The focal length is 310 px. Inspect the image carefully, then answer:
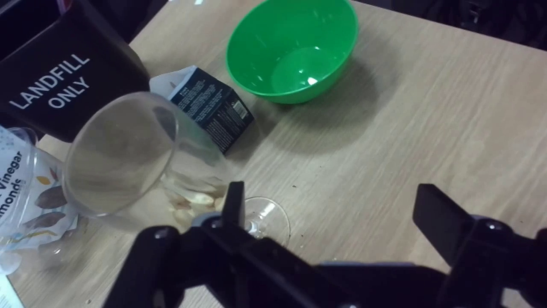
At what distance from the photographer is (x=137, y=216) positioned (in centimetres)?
16.3

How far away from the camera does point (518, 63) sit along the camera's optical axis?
1.062ft

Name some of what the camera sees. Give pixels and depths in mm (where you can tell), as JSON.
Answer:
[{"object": "black bin", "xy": [64, 81], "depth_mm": 405}, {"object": "clear stemmed glass", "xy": [154, 179]}, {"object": "dark printed carton", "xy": [213, 111], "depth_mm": 356}, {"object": "green bowl", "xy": [295, 56], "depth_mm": 425}, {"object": "printed bag", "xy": [47, 197], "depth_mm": 395}]

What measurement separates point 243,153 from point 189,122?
0.218 m

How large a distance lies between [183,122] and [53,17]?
16.93 inches

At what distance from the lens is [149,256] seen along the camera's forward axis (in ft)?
0.311

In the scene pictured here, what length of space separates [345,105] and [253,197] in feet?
0.499

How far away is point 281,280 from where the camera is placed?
80 millimetres

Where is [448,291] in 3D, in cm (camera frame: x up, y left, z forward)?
(-3.2, -4.2, 7.5)

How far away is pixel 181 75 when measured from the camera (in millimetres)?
409

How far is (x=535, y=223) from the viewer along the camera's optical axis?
0.852ft

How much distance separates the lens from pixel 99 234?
420 millimetres

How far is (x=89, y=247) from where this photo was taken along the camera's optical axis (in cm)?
41.4

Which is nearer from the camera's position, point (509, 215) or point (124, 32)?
point (509, 215)

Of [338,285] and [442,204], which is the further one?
[442,204]

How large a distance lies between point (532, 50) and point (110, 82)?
1.682 ft

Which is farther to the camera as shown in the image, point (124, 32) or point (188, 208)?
point (124, 32)

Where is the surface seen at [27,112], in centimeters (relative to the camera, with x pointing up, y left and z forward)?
(5.6, 32.3, 41.1)
